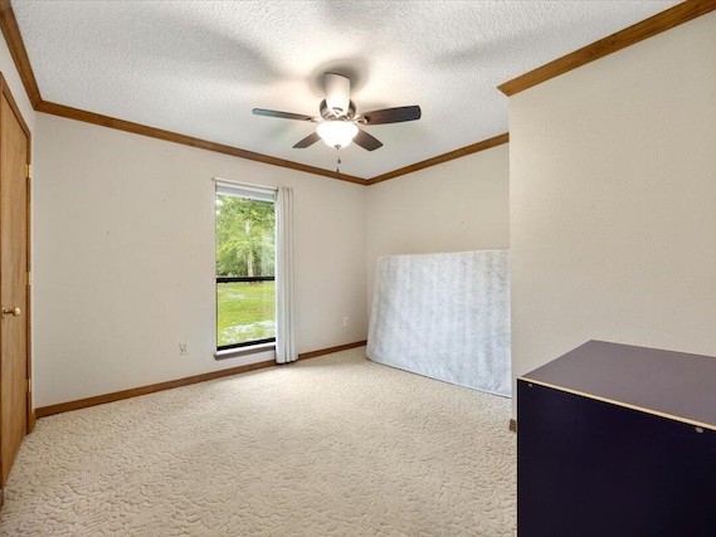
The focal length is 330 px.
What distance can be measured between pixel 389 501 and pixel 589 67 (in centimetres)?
277

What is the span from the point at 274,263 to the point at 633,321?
11.1 feet

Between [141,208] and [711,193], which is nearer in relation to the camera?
[711,193]

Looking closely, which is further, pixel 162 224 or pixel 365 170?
pixel 365 170

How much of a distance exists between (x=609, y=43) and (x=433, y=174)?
231cm

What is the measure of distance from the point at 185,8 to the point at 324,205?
2901 millimetres

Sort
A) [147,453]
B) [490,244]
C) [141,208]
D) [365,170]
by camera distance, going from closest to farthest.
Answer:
[147,453] → [141,208] → [490,244] → [365,170]

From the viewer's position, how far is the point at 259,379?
138 inches

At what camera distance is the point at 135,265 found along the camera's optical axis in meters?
3.03

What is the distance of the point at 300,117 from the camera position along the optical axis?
2271 mm

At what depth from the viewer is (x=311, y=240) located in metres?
4.38

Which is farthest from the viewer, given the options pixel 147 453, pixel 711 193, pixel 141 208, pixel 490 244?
pixel 490 244

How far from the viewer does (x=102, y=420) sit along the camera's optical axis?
98.6 inches

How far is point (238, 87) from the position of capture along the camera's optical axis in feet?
8.06

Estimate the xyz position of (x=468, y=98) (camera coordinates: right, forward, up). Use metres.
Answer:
(0.88, 2.69, 1.36)

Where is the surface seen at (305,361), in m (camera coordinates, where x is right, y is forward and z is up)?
(-0.67, 4.17, -1.17)

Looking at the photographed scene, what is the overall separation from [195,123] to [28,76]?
112cm

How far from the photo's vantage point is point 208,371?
11.4 ft

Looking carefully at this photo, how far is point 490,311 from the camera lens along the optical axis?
3.20 metres

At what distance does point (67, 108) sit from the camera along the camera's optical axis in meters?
2.65

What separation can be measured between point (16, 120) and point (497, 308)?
3.82m

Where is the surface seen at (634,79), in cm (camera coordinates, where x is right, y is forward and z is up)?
(158, 194, 108)

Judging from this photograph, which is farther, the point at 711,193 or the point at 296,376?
the point at 296,376
